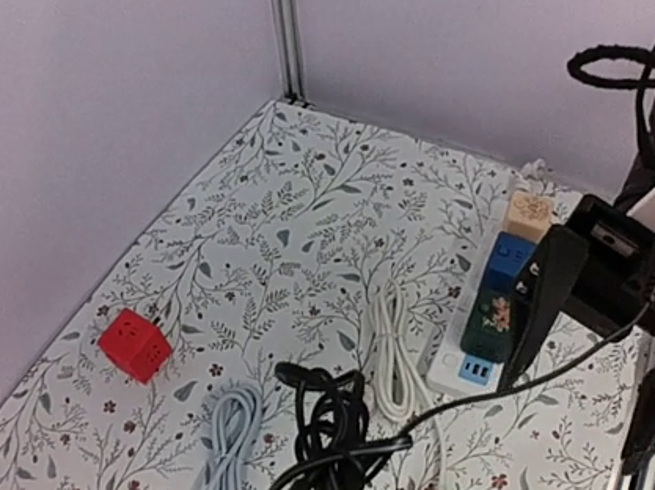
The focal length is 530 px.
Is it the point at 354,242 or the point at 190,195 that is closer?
the point at 354,242

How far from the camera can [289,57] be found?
3.108 ft

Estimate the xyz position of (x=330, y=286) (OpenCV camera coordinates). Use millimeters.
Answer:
(4, 54, 692)

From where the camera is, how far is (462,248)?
719mm

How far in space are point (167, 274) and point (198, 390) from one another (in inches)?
7.34

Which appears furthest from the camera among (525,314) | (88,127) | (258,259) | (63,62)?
(258,259)

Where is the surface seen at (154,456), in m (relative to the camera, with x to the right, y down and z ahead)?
(-0.198, 0.239, 0.557)

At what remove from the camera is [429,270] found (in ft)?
2.291

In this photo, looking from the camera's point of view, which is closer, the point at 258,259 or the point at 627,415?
the point at 627,415

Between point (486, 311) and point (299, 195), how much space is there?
35.9cm

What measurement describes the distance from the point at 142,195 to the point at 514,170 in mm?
574

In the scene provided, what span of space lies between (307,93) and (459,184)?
384 millimetres

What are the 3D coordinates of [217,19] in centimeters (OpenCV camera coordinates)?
(-16.9, -34.1, 75.4)

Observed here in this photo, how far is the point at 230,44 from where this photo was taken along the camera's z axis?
806 millimetres

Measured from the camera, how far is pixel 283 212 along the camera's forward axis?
30.80 inches

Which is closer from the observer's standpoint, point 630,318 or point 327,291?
point 630,318

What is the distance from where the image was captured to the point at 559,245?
22.8cm

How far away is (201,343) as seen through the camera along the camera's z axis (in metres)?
0.650

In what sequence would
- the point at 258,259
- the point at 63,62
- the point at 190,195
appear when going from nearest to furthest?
the point at 63,62
the point at 258,259
the point at 190,195

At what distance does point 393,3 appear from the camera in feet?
2.574

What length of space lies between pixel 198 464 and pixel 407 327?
0.296 metres

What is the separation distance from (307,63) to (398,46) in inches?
7.89

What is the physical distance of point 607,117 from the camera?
0.727 meters
